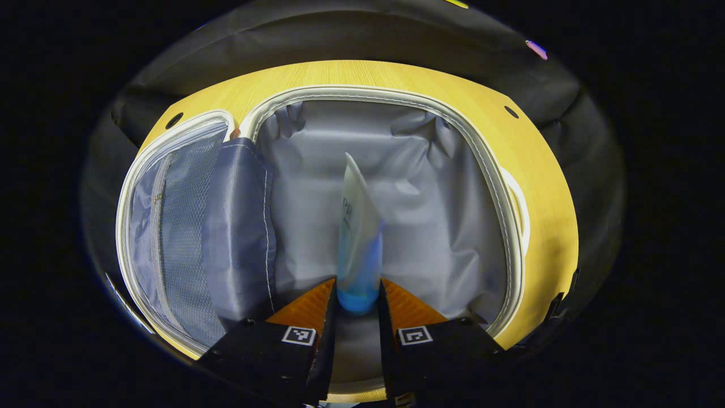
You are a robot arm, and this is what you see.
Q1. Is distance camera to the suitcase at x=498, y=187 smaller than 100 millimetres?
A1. no

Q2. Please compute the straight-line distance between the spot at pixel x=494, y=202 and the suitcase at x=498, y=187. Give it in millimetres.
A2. 15 millimetres

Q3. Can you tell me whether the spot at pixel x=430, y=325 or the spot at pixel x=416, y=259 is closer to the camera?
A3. the spot at pixel x=430, y=325

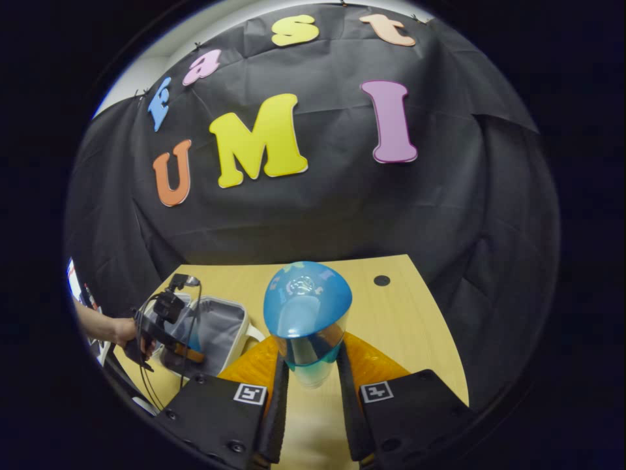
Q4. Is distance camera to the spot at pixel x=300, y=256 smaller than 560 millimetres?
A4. no

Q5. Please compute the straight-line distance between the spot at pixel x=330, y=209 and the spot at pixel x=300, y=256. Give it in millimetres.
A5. 265 millimetres

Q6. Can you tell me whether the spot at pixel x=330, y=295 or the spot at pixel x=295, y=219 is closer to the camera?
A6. the spot at pixel x=330, y=295

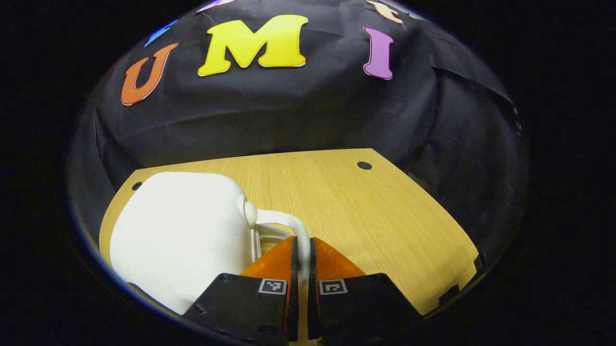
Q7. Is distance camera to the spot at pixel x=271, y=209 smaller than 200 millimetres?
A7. no

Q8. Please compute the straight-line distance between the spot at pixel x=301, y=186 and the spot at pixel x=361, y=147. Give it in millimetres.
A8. 364 millimetres

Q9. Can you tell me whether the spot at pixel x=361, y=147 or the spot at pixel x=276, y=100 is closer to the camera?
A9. the spot at pixel x=276, y=100

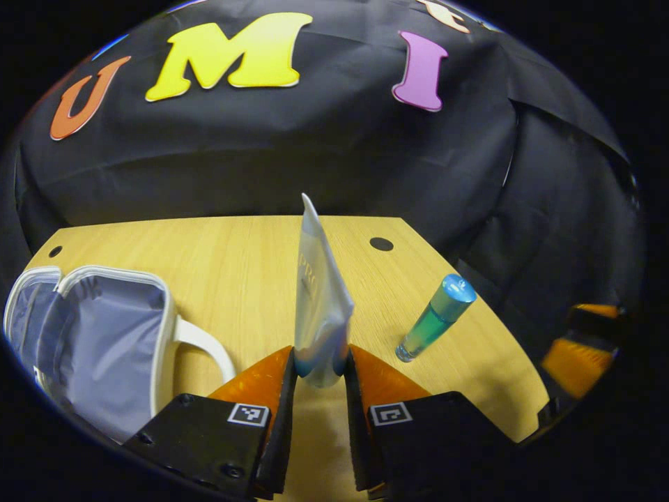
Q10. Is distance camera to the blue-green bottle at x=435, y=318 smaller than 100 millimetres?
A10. no

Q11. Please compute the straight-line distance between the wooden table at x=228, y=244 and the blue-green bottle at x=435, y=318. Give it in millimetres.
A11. 375 millimetres

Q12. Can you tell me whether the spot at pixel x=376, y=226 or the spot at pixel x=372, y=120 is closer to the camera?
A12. the spot at pixel x=372, y=120

